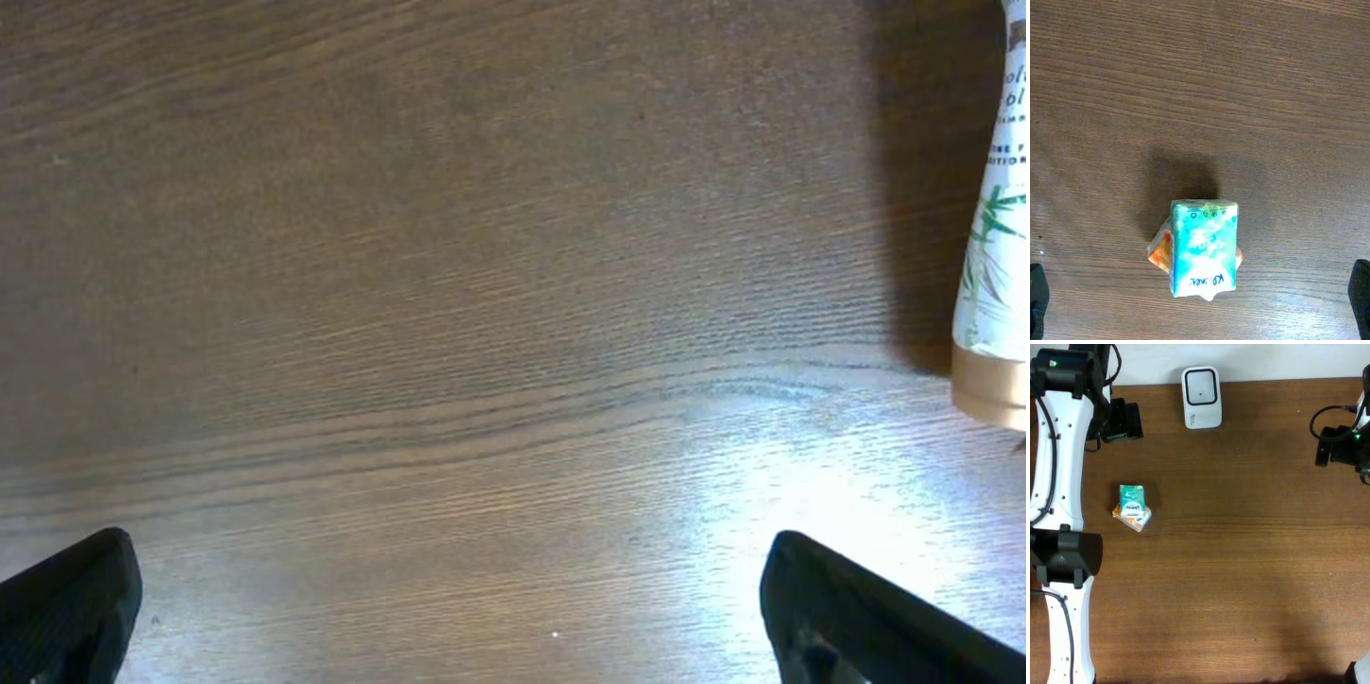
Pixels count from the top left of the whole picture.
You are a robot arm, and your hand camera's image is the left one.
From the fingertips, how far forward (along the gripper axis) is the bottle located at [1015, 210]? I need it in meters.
About 0.118 m, forward only.
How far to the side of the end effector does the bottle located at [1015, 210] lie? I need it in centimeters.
It's 17.7 cm right.
